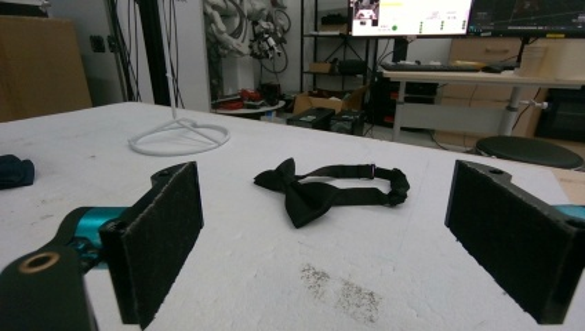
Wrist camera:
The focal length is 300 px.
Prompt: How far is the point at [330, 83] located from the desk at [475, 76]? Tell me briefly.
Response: The straight-line distance between the point at [330, 83] and the desk at [475, 76] is 2.30 m.

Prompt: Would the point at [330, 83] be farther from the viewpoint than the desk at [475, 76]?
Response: yes

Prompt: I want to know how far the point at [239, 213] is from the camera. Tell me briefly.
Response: The camera is separated from the point at [239, 213] by 0.25 m.

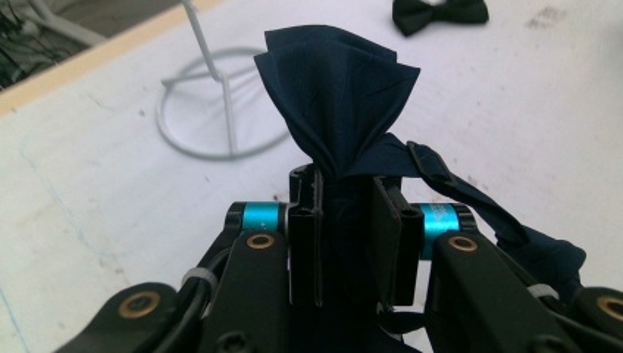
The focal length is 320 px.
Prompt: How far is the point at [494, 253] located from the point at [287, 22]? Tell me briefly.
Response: The straight-line distance between the point at [494, 253] and the point at [287, 22] is 0.35 m.

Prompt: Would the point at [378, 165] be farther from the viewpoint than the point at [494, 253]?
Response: yes

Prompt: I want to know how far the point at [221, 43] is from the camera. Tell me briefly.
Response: The camera is separated from the point at [221, 43] by 0.34 m.

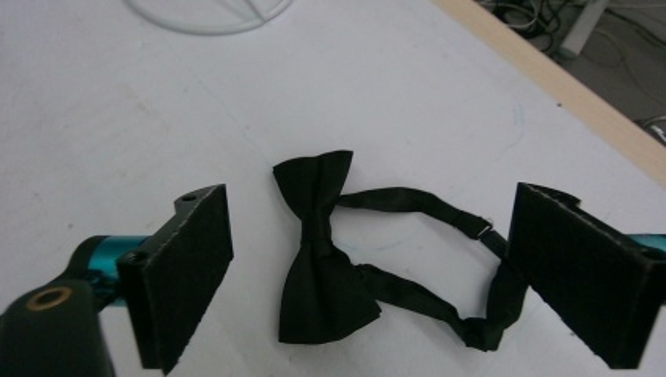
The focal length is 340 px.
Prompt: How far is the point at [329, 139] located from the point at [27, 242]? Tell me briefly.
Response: The straight-line distance between the point at [329, 139] and the point at [27, 242] is 0.17 m.

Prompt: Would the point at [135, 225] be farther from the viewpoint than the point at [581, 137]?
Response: no

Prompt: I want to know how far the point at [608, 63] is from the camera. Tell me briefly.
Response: The camera is separated from the point at [608, 63] by 1.35 m.

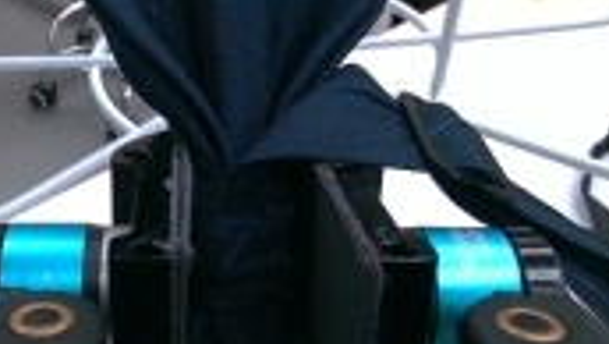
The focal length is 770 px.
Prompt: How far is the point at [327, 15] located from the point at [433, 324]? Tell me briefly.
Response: The straight-line distance between the point at [327, 15] and the point at [433, 324] is 0.04 m.

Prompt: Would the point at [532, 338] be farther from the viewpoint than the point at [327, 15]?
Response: no

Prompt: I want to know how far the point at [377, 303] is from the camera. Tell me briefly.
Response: The camera is separated from the point at [377, 303] by 0.08 m.

